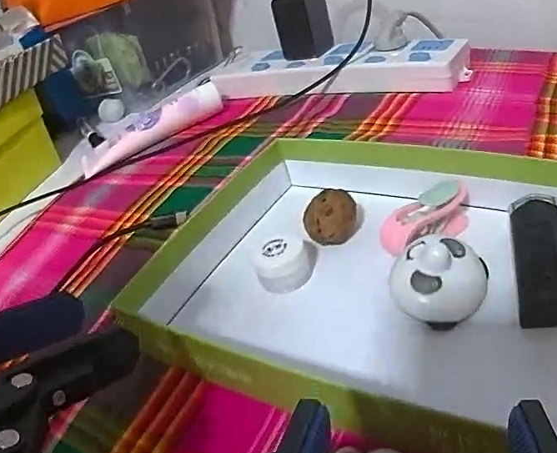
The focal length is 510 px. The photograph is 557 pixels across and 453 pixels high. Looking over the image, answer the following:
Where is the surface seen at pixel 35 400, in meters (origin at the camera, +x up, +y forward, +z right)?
(-0.045, 0.129, -0.072)

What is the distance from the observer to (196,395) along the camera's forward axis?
0.21 m

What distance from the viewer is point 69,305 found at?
7.44 inches

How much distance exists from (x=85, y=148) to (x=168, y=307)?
0.37 m

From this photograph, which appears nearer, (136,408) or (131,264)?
(136,408)

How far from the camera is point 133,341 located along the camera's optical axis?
6.70 inches

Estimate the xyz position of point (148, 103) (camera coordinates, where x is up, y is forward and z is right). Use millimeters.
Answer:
(148, 598, -161)

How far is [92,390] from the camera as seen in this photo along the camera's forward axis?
0.497 ft

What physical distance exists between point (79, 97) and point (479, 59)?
1.615 feet

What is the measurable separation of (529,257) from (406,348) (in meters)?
0.06

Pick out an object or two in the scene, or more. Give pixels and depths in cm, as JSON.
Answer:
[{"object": "black charger", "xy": [343, 63], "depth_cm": 43.4}, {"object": "white cap", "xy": [281, 264], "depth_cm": 24.0}, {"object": "pink toy car", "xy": [427, 218], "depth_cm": 23.0}, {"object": "black block", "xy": [545, 264], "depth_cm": 18.5}, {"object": "panda ball", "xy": [439, 280], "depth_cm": 20.0}, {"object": "brown walnut", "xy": [331, 216], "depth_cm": 25.6}]

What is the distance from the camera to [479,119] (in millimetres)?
347

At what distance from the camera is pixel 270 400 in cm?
19.4

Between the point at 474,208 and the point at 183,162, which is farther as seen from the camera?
the point at 183,162

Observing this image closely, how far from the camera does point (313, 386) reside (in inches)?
6.48

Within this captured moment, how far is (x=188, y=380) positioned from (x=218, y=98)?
31.8 cm

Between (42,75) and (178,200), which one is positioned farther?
(42,75)

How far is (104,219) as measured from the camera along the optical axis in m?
0.38
